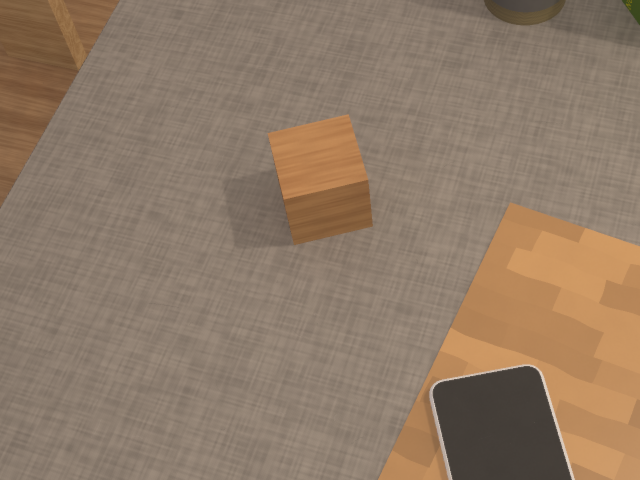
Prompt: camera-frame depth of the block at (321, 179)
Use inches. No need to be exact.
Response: 28 in.

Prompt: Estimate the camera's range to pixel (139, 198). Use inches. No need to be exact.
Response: 31 in.

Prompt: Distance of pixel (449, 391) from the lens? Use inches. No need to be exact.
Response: 27 in.

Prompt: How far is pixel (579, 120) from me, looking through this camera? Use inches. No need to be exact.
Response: 31 in.

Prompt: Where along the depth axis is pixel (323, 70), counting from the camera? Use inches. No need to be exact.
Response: 33 in.

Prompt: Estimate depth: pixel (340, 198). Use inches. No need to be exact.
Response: 28 in.

